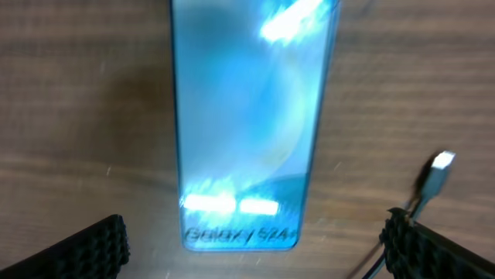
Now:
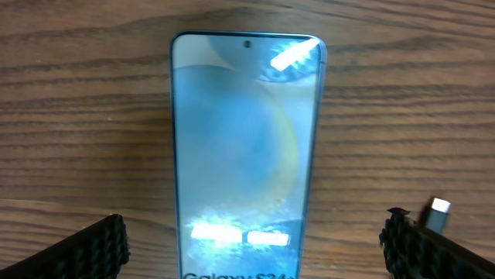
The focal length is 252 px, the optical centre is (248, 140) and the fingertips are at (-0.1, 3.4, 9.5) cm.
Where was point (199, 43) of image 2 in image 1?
out of view
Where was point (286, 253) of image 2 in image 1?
[288, 210]
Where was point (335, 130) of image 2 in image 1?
[343, 84]
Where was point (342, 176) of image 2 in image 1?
[348, 130]
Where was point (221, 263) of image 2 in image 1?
[223, 219]
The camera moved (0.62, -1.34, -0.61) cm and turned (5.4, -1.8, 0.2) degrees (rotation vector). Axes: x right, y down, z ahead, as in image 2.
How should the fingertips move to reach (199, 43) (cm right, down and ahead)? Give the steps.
In image 1: out of view, so can't triangulate
Estimated depth ≈ 12.2 cm
Right of the camera = (x - centre x) × depth / focal length = (199 - 248) × 12.2 / 252 = -2.4 cm
Down from the camera = (y - centre y) × depth / focal length = (43 - 140) × 12.2 / 252 = -4.7 cm
Offset = (right, down, depth) - fingertips = (-2.4, -4.7, 12.2) - (-0.1, 3.4, 9.5) = (-2.3, -8.1, 2.7) cm
If I closed now, would that point be between the fingertips? no
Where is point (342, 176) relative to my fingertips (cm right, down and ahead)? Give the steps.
In image 1: (348, 130)
Lens distortion: small
Corrected for the turn = (348, 130) rotated by (-5.4, 1.8, -0.2) degrees = (357, 153)
Disparity in y = 153 - 176 = -23 px
Pixels from centre = 153 - 140 = 13 px
Depth = (focal length × move down - pixels from centre × move ahead) / disparity = (252 × (-1.34) - 13 × (-0.61)) / (-23) = (-337.68 - (-7.93)) / (-23) = -329.75 / (-23) = 14.3 cm
Right of the camera = (x - centre x) × depth / focal length = (342 - 248) × 14.3 / 252 = 5.3 cm
Down from the camera = (y - centre y) × depth / focal length = (176 - 140) × 14.3 / 252 = 2.0 cm
Offset = (right, down, depth) - fingertips = (5.3, 2.0, 14.3) - (-0.1, 3.4, 9.5) = (5.4, -1.4, 4.8) cm
If I closed now, would that point be between the fingertips? no
